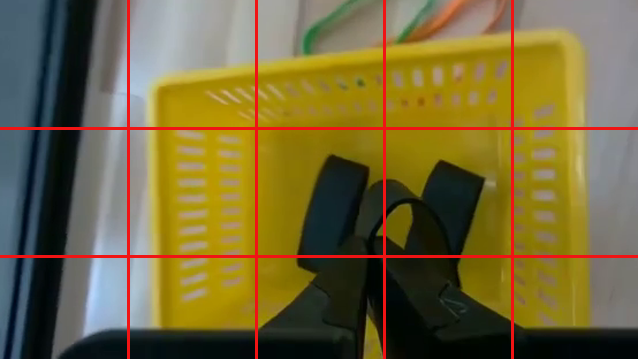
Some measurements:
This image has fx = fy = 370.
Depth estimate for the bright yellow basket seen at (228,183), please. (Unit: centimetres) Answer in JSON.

{"estimate_cm": 18.4}

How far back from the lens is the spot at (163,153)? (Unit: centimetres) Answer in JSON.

{"estimate_cm": 15.2}

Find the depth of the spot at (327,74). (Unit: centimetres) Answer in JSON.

{"estimate_cm": 13.3}

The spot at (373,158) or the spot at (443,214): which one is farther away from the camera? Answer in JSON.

{"estimate": "spot at (373,158)"}

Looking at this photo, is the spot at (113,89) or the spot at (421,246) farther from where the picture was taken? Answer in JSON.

{"estimate": "spot at (113,89)"}

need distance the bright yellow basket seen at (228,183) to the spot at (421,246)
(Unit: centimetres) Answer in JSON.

{"estimate_cm": 9.6}

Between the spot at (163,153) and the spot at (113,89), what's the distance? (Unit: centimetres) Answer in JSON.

{"estimate_cm": 11.1}

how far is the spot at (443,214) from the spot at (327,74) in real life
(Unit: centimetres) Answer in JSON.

{"estimate_cm": 7.2}

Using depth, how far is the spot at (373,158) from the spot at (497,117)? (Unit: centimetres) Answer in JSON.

{"estimate_cm": 5.7}

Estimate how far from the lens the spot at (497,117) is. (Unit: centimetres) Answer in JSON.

{"estimate_cm": 15.8}

